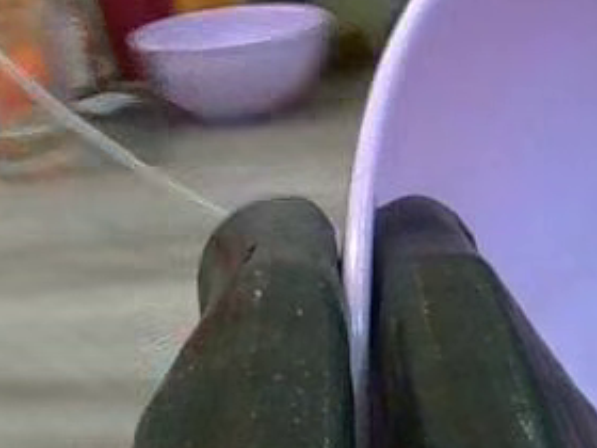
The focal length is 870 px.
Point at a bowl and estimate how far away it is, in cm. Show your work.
Position in the image: (207, 52)
Endpoints: (147, 74), (325, 52)
Span in pixels = √((325 − 147)² + (74 − 52)²) = 179 px
True span ≈ 12.7 cm
Depth = focal length × true span ÷ span in pixels = 870 × 12.7 ÷ 179 = 61.7 cm
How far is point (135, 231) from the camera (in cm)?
46.0
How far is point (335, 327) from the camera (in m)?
0.070
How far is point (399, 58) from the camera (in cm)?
9.2
